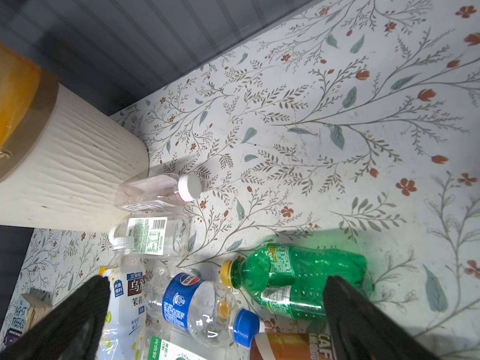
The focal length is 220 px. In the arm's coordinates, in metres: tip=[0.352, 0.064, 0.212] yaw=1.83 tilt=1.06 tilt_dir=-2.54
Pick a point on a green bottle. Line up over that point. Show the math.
Green bottle: at (299, 276)
Where the gripper would land: (303, 290)
Offset right in the picture ≈ -0.003 m
Offset up in the picture ≈ 0.011 m
Picture right, in the arm's axes = (cos(yaw), sin(yaw)) = (cos(1.83), sin(1.83)) = (-0.256, 0.967)
Picture up, in the arm's axes = (-sin(yaw), cos(yaw)) = (-0.967, -0.256)
Move = offset right × picture right + offset up × picture up = -0.003 × (-0.256, 0.967) + 0.011 × (-0.967, -0.256) = (-0.010, -0.006) m
New position = tip + move = (0.352, 0.064) + (-0.010, -0.006) = (0.342, 0.058) m
Distance to move = √((-0.010)² + (-0.006)²) = 0.012 m
Lined up before moving (within 0.02 m)? 0.012 < 0.02, so yes
